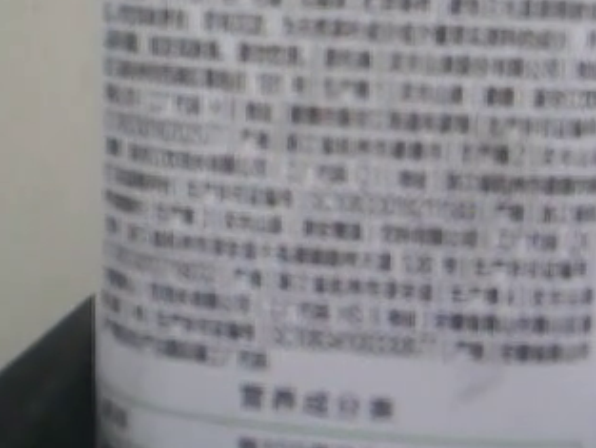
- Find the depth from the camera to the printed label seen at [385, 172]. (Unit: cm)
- Approx. 8.1 cm.
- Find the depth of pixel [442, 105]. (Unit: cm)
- Approx. 7.9 cm.
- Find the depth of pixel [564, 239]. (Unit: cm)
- Approx. 8.2 cm.
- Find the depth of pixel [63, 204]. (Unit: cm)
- Approx. 26.1 cm.
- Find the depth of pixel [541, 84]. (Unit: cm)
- Approx. 7.8 cm.
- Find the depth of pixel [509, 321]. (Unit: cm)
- Approx. 8.4 cm.
